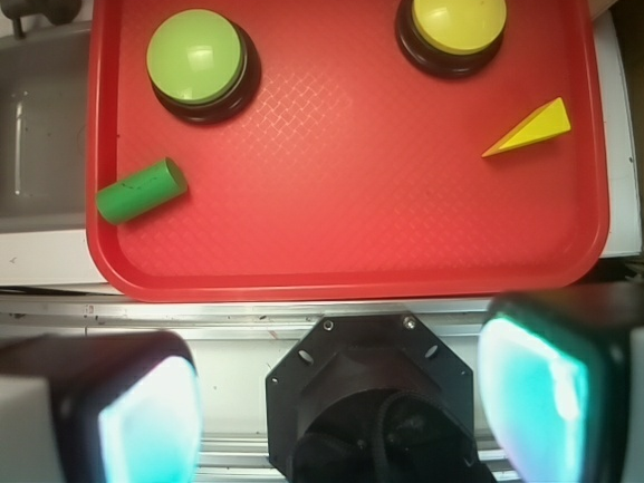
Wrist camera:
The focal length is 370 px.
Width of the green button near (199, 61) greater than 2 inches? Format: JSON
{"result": true}
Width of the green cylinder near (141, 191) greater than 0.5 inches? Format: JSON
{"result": true}
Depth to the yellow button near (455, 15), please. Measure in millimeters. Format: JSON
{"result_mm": 261}
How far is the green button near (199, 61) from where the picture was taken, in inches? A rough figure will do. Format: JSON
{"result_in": 10}
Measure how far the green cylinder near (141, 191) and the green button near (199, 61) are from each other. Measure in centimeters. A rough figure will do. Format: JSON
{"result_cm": 10}
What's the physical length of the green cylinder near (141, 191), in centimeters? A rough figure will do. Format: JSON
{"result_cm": 6}
